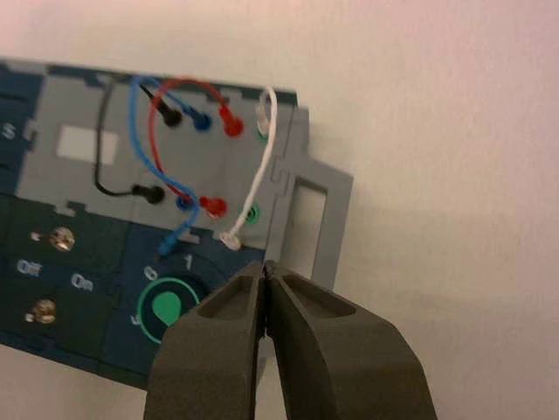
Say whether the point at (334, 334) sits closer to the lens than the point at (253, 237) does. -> Yep
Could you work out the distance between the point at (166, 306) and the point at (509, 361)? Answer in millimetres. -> 262 mm
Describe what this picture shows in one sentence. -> A dark gripper is above a grey and dark-coloured panel with black, blue, red and white wires, metal toggle switches and a round green control, all on a pale surface.
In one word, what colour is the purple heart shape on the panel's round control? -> Green
